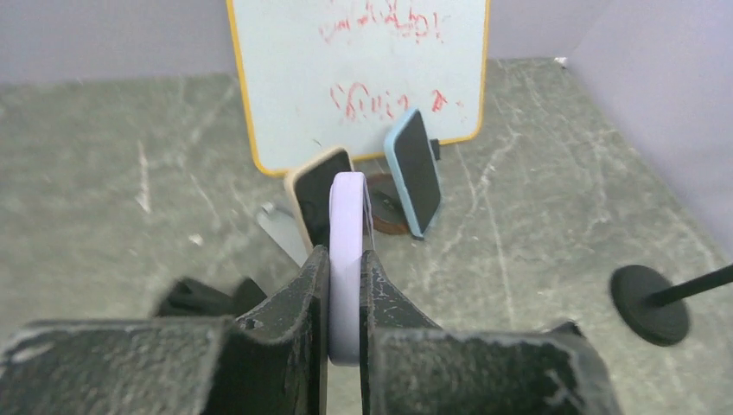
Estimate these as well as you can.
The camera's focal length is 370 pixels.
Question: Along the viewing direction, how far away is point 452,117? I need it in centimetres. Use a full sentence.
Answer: Relative to the camera, point 452,117 sits at a depth of 54.9 centimetres.

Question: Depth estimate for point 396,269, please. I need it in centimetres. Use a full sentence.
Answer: The distance between the lens and point 396,269 is 45.7 centimetres.

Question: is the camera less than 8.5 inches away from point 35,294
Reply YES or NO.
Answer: NO.

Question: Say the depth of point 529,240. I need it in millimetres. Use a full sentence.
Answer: From the lens, point 529,240 is about 530 millimetres away.

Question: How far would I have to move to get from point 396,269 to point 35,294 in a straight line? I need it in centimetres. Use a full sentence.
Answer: A string stretched from point 396,269 to point 35,294 would measure 36.7 centimetres.

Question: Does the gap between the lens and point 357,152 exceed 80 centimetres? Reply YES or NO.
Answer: NO.

